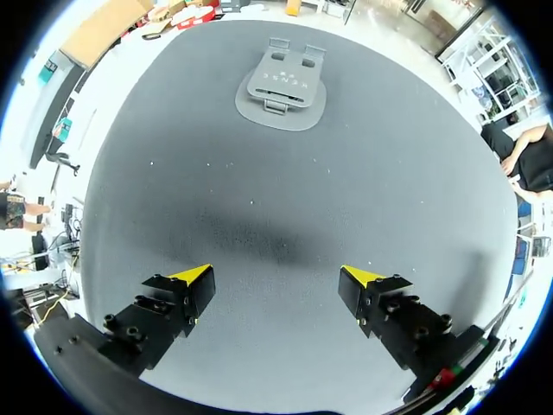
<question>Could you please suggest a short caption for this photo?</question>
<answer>Folding grey holder on a dark surface</answer>
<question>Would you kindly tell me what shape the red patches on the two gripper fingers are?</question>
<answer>The patches are yellow, not red; they look triangular.</answer>
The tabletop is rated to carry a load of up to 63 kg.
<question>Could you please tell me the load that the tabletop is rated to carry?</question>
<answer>The tabletop is rated to carry up to 63 kg.</answer>
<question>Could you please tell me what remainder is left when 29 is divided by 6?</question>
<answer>Dividing 29 by 6 leaves a remainder of 5.</answer>
<question>How far away does the surface at 324,144 sit from the point where this was shot? Tell me briefly.</question>
<answer>Close to 5.9 inches.</answer>
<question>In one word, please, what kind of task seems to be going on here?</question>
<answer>Manipulation</answer>
